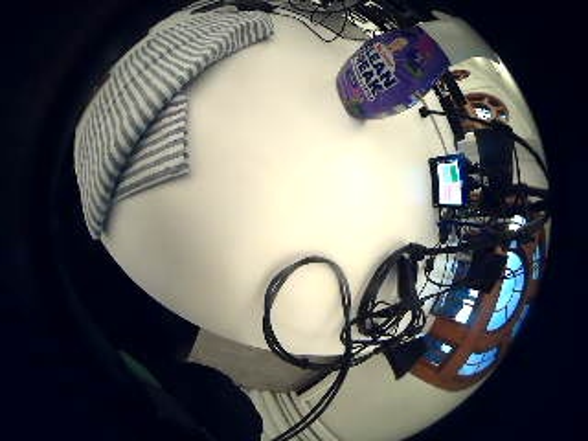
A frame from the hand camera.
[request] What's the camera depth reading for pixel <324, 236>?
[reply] About 144 mm from the camera.
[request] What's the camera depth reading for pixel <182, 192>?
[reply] About 93 mm from the camera.
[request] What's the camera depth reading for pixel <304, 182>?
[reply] About 133 mm from the camera.
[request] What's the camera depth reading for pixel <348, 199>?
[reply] About 154 mm from the camera.
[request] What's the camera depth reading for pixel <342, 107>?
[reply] About 152 mm from the camera.
